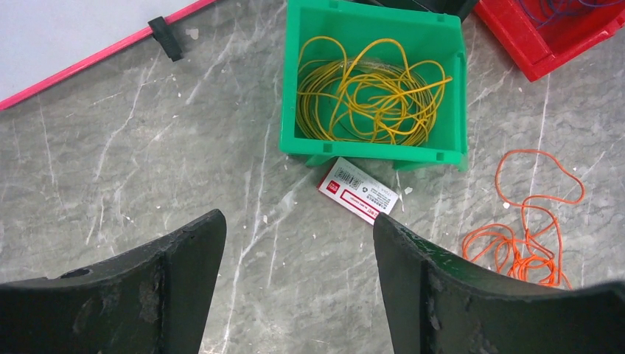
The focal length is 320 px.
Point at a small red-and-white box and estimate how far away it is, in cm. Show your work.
Location: (350, 187)
Opposite edges: (328, 172), (389, 213)
Apparent size = √((389 - 328)² + (213 - 172)²) = 73 px
Real size ≈ 6.9 cm
Distance from the camera = focal length × real size / apparent size = 320 × 6.9 / 73 = 30.2 cm
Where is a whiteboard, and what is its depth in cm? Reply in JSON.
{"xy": [63, 33], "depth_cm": 25.0}
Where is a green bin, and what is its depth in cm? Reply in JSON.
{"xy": [354, 22], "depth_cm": 25.3}
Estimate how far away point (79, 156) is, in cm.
27.8
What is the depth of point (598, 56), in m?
0.373
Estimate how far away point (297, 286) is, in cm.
29.7
